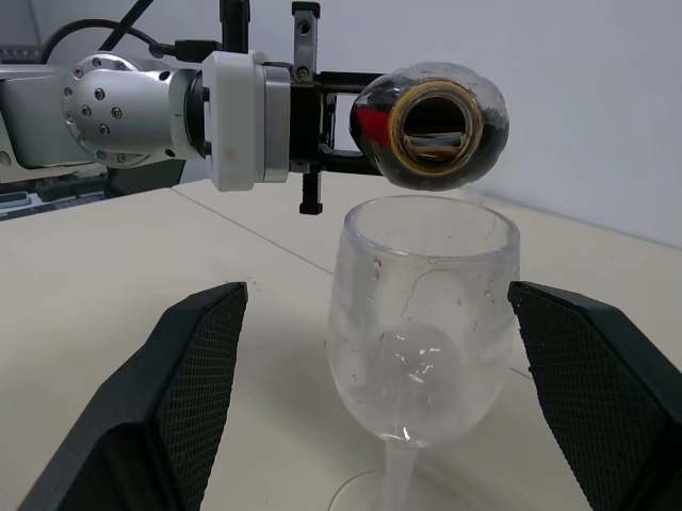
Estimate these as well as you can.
(1) From where this photo was taken, how far away is the point at (264, 137)?
[a] 17.0 cm
[b] 35.7 cm
Solution: [a]
(2) Less than 10 cm between the lens and the point at (665, 362)?
[a] Yes
[b] No
Solution: [a]
(3) 5 cm — is the point at (579, 334) closer than that to the camera?
[a] Yes
[b] No
Solution: [b]
